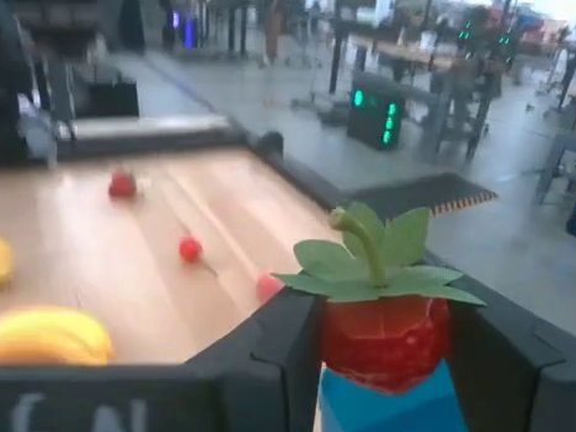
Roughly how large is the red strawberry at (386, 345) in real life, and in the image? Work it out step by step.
Actual size ≈ 2.7 cm
Edge pixels: (324, 345), (448, 345)
Size in the image = 448 - 324 = 124 px
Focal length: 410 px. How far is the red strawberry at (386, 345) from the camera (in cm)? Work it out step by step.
Distance = focal length × actual size / size in the image = 410 × 2.7 / 124 = 8.9 cm
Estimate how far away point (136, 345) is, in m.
0.33
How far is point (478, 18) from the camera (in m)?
3.24
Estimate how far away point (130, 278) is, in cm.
40.2
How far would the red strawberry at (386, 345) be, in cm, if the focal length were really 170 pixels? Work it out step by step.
Distance = focal length × actual size / size in the image = 170 × 2.7 / 124 = 3.7 cm
